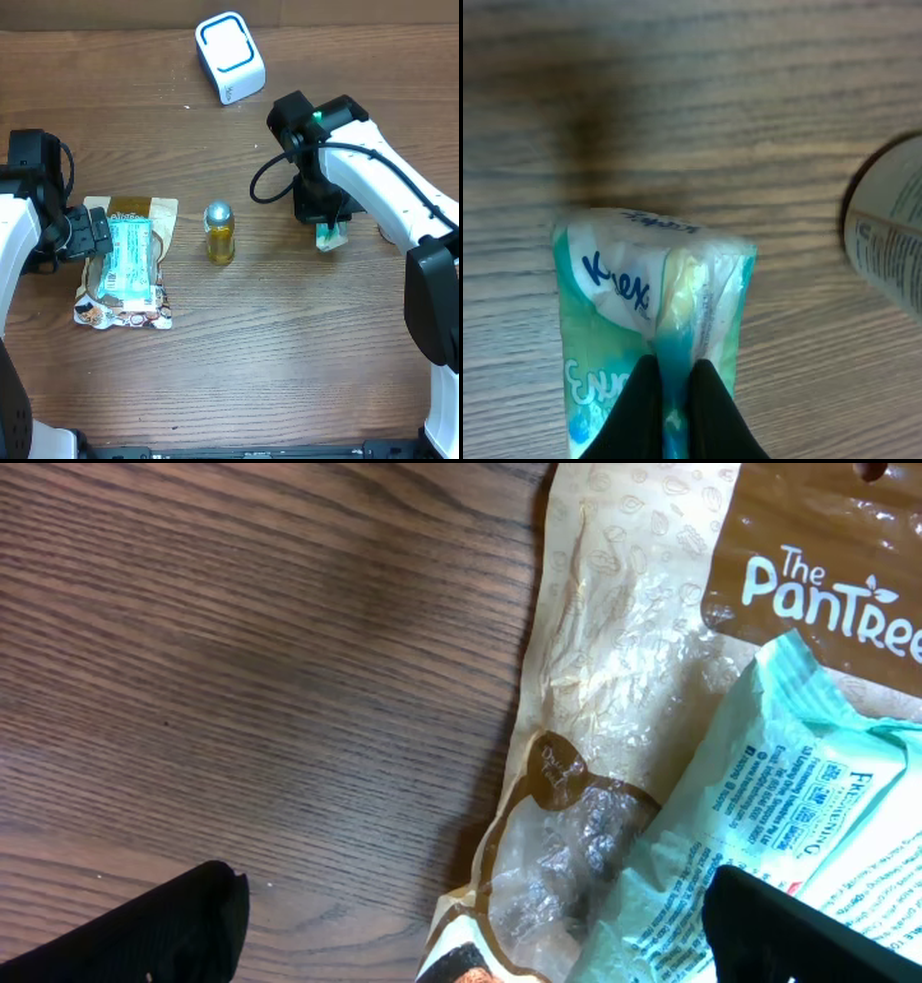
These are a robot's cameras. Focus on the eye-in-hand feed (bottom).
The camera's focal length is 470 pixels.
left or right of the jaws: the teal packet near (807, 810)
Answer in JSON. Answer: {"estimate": "right"}
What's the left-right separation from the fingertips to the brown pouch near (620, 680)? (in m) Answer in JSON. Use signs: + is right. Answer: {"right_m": 0.042}
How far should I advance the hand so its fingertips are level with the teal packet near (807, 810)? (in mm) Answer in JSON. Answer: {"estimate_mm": 5}
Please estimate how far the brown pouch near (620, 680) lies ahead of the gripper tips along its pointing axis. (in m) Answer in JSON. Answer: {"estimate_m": 0.043}
